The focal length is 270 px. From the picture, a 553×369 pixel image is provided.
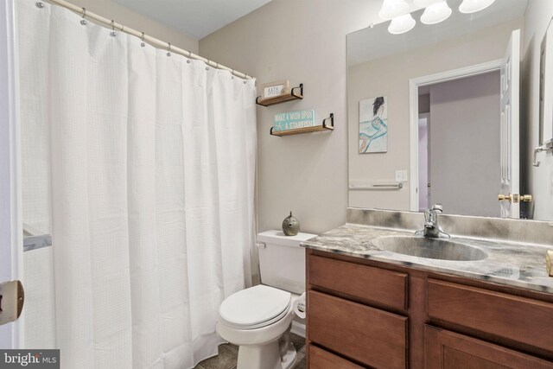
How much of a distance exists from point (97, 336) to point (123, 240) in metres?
0.46

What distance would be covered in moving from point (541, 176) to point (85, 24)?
216 cm

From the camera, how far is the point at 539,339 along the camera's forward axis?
75 cm

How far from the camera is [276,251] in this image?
185 cm

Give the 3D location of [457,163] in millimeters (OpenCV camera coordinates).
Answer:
(946, -108, 1391)

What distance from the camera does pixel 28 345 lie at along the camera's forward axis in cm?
111

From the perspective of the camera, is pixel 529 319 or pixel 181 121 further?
pixel 181 121

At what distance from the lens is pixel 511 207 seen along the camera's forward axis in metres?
1.26

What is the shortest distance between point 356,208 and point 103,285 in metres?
1.45

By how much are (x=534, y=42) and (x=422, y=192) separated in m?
0.80

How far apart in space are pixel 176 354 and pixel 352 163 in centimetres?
159

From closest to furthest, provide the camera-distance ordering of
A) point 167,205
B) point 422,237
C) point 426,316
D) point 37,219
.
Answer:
point 426,316, point 37,219, point 422,237, point 167,205

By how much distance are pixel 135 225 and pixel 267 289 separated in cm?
87

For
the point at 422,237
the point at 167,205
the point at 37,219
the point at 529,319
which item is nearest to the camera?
the point at 529,319

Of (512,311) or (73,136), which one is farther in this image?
(73,136)

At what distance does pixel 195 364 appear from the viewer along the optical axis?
1691mm

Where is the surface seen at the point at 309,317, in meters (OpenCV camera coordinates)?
(0.15, 0.61, 1.21)

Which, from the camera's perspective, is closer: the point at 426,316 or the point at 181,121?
the point at 426,316

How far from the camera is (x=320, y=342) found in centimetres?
117

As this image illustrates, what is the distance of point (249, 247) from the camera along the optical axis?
2131 mm

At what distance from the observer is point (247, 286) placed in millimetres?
2113

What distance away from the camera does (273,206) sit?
2.13m

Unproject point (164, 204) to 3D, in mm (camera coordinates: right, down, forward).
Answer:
(-666, 118, 1584)
